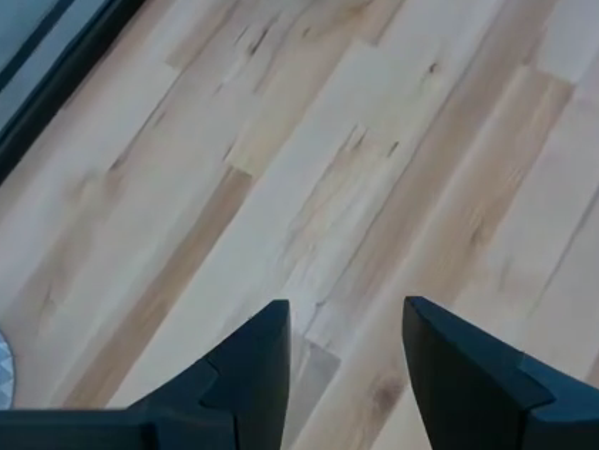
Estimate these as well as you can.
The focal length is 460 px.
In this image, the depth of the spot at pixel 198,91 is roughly 41.8 cm.
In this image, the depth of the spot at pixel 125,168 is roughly 40.7 cm.
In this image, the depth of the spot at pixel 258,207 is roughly 36.4 cm.
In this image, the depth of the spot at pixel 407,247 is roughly 32.6 cm.
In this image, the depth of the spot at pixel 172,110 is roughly 41.7 cm.
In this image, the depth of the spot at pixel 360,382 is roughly 30.2 cm.
